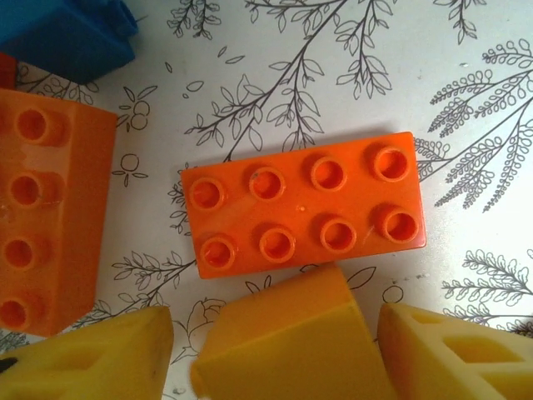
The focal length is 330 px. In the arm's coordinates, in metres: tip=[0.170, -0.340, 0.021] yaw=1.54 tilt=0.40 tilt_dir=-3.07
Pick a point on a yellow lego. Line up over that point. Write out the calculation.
Yellow lego: pixel (293, 341)
Going straight down, the gripper lands at: (275, 319)
Gap right in the picture: about 0.005 m
Gap up in the picture: about 0.005 m, after correcting for the viewing angle (in raw pixels, the point is below the landing spot)
Picture right, in the arm's axes = (cos(yaw), sin(yaw)) = (cos(1.54), sin(1.54)) = (0.031, 1.000)
Picture up, in the arm's axes = (-sin(yaw), cos(yaw)) = (-1.000, 0.031)
Move = gap right * picture right + gap up * picture up = 0.005 * (0.031, 1.000) + 0.005 * (-1.000, 0.031) = (-0.005, 0.005) m
Goal = tip + move = (0.170, -0.340) + (-0.005, 0.005) = (0.165, -0.335) m
Length of the move = sqrt((-0.005)^2 + 0.005^2) = 0.007 m
Lined up before moving (within 0.02 m)? 0.007 < 0.02, so yes
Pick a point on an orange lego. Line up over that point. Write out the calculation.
Orange lego: pixel (56, 142)
Going straight down, the gripper lands at: (275, 319)
Gap right in the picture: about -0.054 m
Gap up in the picture: about 0.050 m
Picture right, in the arm's axes = (cos(yaw), sin(yaw)) = (cos(1.54), sin(1.54)) = (0.031, 1.000)
Picture up, in the arm's axes = (-sin(yaw), cos(yaw)) = (-1.000, 0.031)
Move = gap right * picture right + gap up * picture up = -0.054 * (0.031, 1.000) + 0.050 * (-1.000, 0.031) = (-0.052, -0.052) m
Goal = tip + move = (0.170, -0.340) + (-0.052, -0.052) = (0.118, -0.392) m
Length of the move = sqrt((-0.052)^2 + (-0.052)^2) = 0.074 m
Lined up before moving (within 0.02 m)? 0.074 >= 0.02, so no
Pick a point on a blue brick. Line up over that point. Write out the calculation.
Blue brick: pixel (75, 39)
Going straight down, the gripper lands at: (275, 319)
Gap right in the picture: about -0.046 m
Gap up in the picture: about 0.075 m
Picture right, in the arm's axes = (cos(yaw), sin(yaw)) = (cos(1.54), sin(1.54)) = (0.031, 1.000)
Picture up, in the arm's axes = (-sin(yaw), cos(yaw)) = (-1.000, 0.031)
Move = gap right * picture right + gap up * picture up = -0.046 * (0.031, 1.000) + 0.075 * (-1.000, 0.031) = (-0.076, -0.044) m
Goal = tip + move = (0.170, -0.340) + (-0.076, -0.044) = (0.094, -0.384) m
Length of the move = sqrt((-0.076)^2 + (-0.044)^2) = 0.088 m
Lined up before moving (within 0.02 m)? 0.088 >= 0.02, so no
